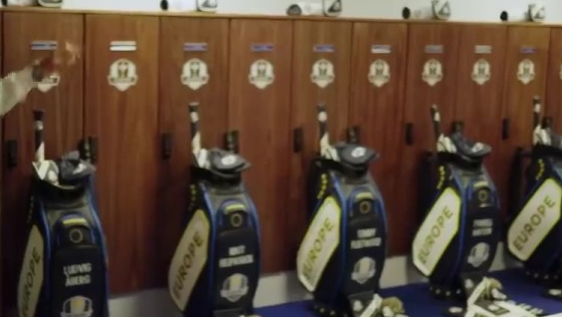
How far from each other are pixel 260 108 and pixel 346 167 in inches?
22.0

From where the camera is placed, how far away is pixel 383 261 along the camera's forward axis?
495cm

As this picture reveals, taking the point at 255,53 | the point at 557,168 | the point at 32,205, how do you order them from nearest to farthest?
1. the point at 32,205
2. the point at 255,53
3. the point at 557,168

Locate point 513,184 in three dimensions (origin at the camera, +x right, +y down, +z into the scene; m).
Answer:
(1.52, 0.17, 6.05)

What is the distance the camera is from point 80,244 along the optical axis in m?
3.84

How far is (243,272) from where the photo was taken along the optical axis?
4.41 m

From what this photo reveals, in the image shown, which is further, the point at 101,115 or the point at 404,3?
the point at 404,3

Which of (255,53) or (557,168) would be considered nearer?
(255,53)

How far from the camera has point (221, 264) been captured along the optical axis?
4.33 meters

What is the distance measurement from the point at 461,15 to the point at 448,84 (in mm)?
600

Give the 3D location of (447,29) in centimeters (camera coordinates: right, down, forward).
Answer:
(100, -78, 555)

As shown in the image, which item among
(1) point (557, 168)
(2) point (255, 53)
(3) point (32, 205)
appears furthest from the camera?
(1) point (557, 168)

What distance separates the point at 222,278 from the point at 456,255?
1556 mm

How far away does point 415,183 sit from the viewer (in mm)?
5570

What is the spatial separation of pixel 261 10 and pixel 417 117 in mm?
1179

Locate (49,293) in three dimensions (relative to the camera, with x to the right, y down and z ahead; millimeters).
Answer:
(-989, 576, 3812)

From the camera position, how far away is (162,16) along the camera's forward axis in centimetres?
442

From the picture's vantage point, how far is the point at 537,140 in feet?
19.0

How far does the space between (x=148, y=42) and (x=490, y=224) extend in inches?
89.9

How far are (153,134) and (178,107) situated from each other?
0.62 ft

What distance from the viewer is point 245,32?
471 centimetres

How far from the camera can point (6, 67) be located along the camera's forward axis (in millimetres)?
3988
